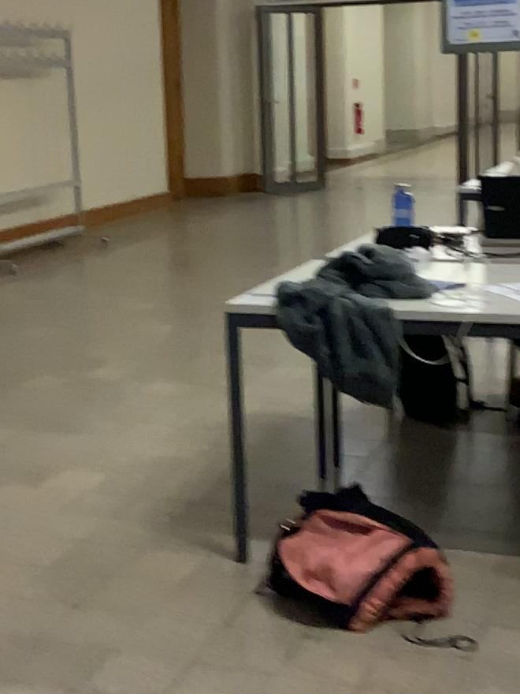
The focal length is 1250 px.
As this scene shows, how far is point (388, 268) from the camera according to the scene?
3509 mm

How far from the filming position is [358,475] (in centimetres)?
424

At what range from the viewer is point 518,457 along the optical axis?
14.1ft

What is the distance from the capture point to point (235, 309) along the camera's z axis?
336 cm

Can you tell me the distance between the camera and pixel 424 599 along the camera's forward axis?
3.10 m

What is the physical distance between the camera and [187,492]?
160 inches

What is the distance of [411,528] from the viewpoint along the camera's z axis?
3383 mm
